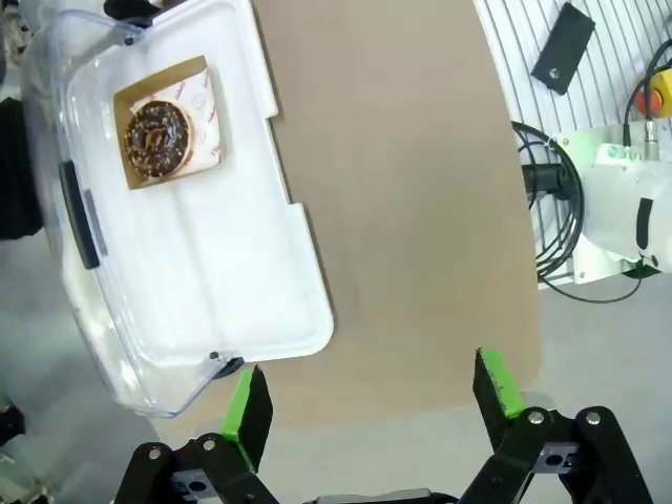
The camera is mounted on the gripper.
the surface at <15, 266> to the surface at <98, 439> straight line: 125 centimetres
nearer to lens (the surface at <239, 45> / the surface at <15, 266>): the surface at <239, 45>
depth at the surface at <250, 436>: 11 centimetres
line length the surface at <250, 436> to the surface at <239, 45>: 41 centimetres
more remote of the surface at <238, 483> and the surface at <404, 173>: the surface at <404, 173>
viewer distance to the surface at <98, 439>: 199 centimetres
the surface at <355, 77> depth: 38 centimetres
